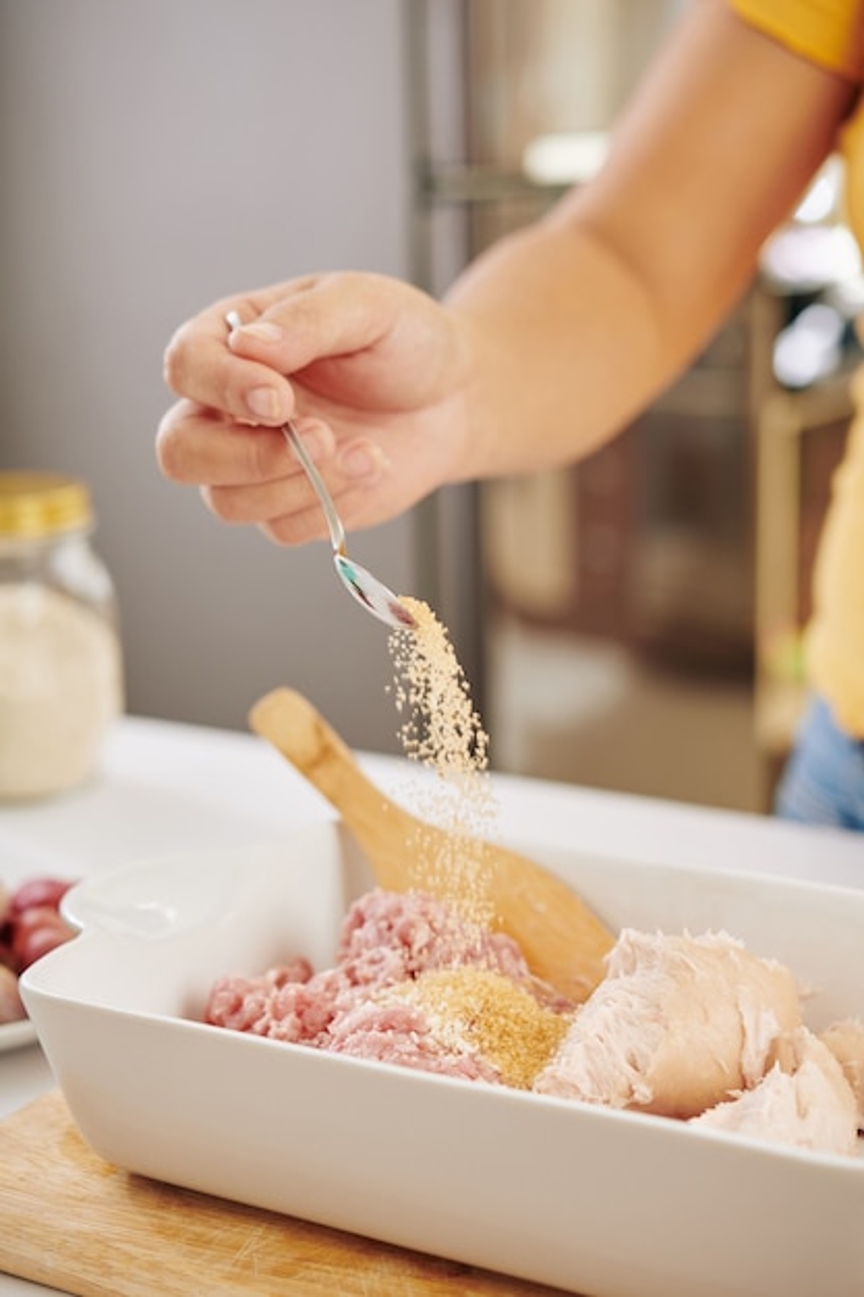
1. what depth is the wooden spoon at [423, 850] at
The depth is 109.3 cm.
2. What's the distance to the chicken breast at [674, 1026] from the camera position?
Its depth is about 92.2 cm.
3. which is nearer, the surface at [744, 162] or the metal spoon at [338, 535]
The nearer one is the metal spoon at [338, 535].
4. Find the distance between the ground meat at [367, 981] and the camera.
102.0 cm from the camera.
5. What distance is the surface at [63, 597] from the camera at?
Roughly 144.6 cm.
